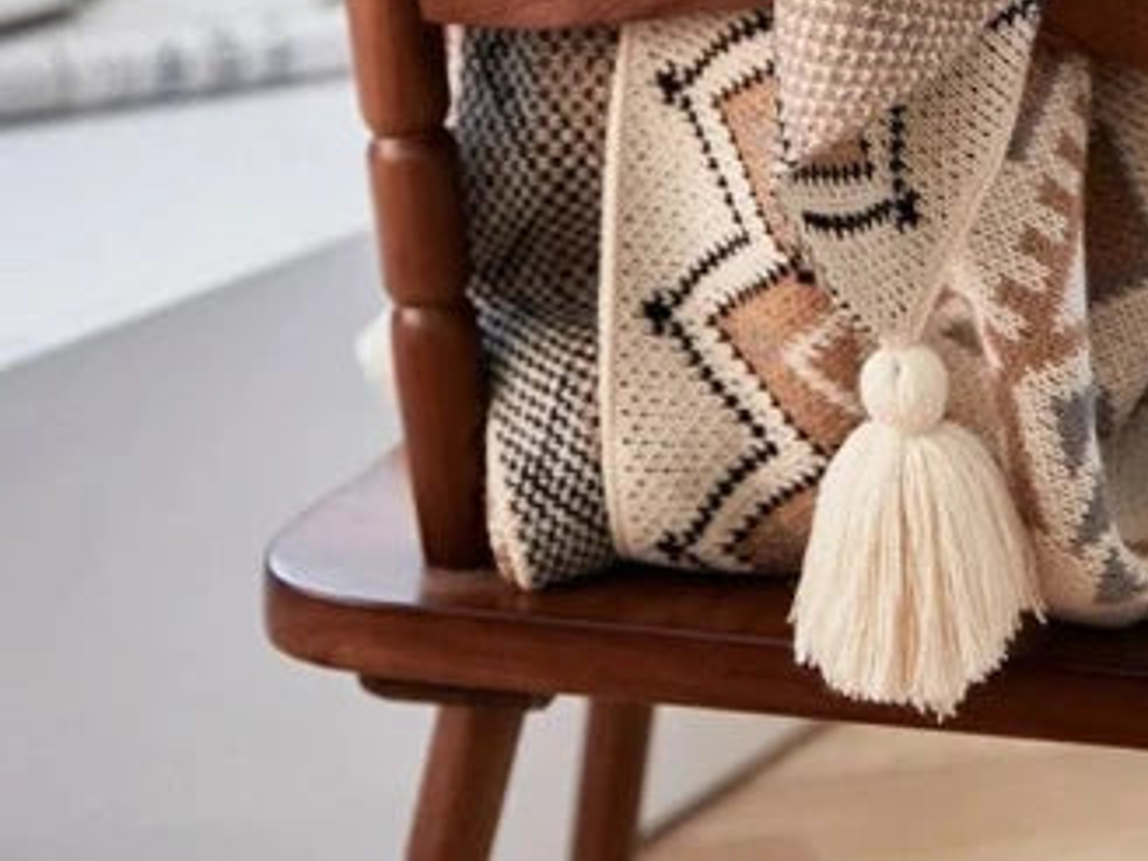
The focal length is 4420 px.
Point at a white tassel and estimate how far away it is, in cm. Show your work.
Location: (911, 551)
Edge pixels: (911, 705), (915, 344)
Size in pixels = sqrt((915 - 911)^2 + (705 - 344)^2) = 361 px
Physical size: about 12.2 cm
Depth = focal length * physical size / size in pixels = 4420 * 12.2 / 361 = 149.4 cm
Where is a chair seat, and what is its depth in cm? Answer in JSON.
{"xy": [750, 656], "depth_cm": 155.2}
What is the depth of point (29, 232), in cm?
211.5
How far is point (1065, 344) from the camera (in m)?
1.489
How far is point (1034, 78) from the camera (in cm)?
150.6
